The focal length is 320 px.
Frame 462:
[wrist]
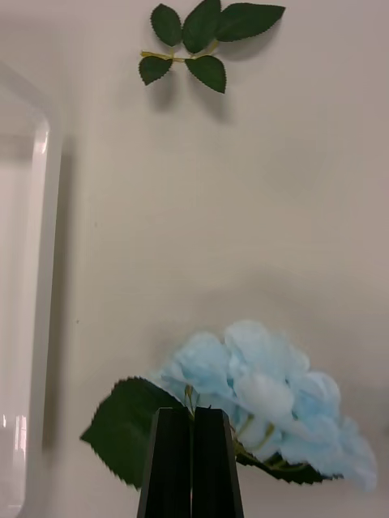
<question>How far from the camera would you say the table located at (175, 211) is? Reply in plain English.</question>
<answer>It's about 11.9in away.</answer>
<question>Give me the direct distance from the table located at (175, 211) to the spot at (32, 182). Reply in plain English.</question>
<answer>I'd say 4.9in.</answer>
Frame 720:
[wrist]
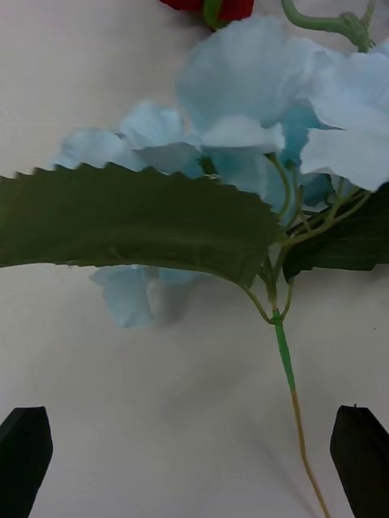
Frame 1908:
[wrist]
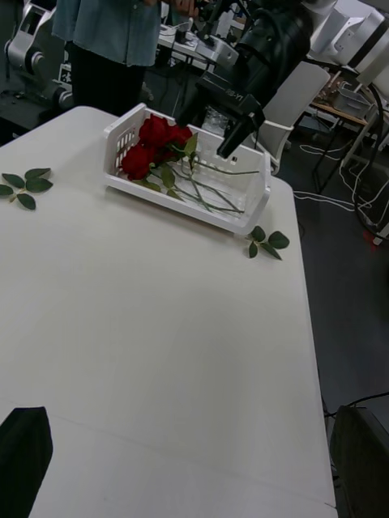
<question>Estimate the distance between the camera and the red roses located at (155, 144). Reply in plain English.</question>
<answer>Around 29.1in.</answer>
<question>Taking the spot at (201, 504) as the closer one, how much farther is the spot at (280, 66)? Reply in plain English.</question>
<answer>Around 3.7in deeper.</answer>
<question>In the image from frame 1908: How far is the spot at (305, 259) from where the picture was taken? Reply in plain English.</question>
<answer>81.7in.</answer>
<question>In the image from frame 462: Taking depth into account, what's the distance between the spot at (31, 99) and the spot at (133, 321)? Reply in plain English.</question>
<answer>Around 8.1in.</answer>
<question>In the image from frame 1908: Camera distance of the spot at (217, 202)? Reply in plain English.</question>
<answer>The camera is 30.9in from the spot at (217, 202).</answer>
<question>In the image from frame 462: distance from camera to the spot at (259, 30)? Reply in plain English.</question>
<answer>The depth is 11.7in.</answer>
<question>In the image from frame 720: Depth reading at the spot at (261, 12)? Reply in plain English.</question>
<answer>Approximately 8.2in.</answer>
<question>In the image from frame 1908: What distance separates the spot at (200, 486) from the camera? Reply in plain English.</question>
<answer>Estimated at 13.6in.</answer>
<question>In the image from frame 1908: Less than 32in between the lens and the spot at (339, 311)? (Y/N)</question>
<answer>N</answer>
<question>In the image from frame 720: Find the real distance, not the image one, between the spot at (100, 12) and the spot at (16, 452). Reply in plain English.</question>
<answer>approx 9.6in</answer>
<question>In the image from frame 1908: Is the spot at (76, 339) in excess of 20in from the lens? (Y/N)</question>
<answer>N</answer>
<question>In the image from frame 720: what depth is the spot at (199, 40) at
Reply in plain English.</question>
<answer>That's 8.1in.</answer>
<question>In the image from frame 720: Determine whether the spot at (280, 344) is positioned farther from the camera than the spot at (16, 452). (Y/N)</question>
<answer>Y</answer>
